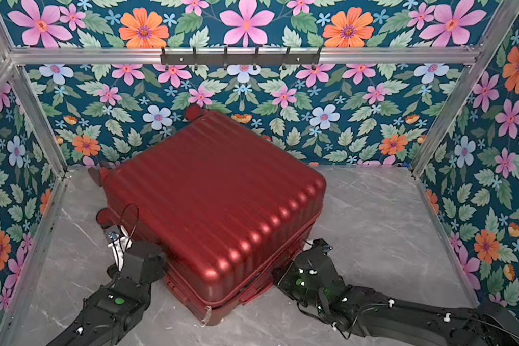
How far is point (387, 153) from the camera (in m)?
1.224
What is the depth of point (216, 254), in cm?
74.4
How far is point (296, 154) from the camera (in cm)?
121.9
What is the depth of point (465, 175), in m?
1.035
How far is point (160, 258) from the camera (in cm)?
67.6
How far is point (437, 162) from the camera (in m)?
1.166
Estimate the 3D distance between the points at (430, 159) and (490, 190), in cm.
27.5
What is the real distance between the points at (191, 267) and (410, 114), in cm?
81.9
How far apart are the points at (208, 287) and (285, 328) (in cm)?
25.3
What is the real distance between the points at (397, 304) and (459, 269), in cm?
59.8
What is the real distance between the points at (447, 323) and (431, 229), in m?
0.662
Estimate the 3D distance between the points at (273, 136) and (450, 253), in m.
0.620
